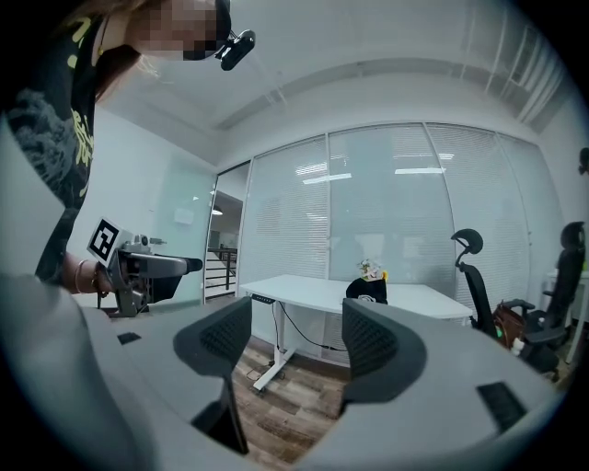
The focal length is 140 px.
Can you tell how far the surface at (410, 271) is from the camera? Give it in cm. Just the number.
88.6

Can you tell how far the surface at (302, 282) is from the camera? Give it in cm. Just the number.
100.0

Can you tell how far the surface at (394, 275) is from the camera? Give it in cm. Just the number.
94.3

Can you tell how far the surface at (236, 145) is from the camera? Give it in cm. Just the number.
218.4

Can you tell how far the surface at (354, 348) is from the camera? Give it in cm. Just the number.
6.7

